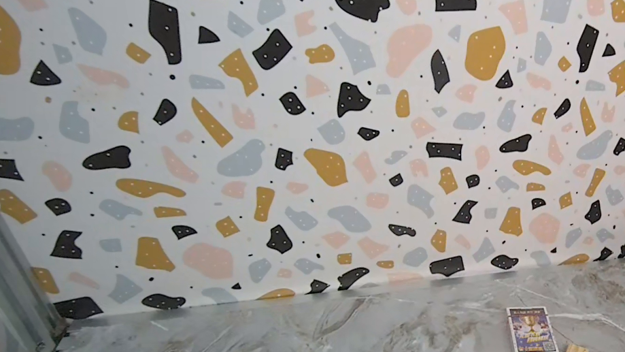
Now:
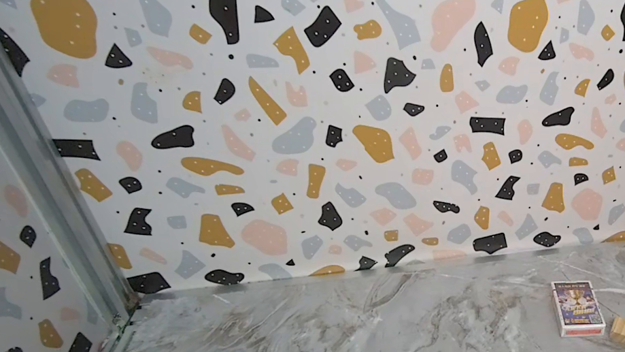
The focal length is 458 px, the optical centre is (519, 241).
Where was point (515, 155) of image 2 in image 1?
[472, 180]
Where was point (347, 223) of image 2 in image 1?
[298, 246]
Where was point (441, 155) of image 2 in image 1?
[397, 179]
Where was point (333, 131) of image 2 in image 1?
[283, 153]
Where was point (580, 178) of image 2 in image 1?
[537, 202]
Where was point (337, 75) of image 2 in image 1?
[287, 99]
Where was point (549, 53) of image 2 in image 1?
[507, 82]
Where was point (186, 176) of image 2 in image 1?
[122, 198]
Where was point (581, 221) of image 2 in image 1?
[538, 244]
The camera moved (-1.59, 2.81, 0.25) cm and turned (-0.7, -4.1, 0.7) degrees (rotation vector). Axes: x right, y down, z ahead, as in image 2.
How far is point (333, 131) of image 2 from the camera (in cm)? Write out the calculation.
Same point in image 1: (283, 153)
Lens distortion: small, but non-square pixels can throw off triangulation
Depth by eye ≈ 61.1 cm
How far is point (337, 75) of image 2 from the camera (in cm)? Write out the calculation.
Same point in image 1: (287, 99)
Lens distortion: small, but non-square pixels can throw off triangulation
Depth by eye ≈ 57.7 cm
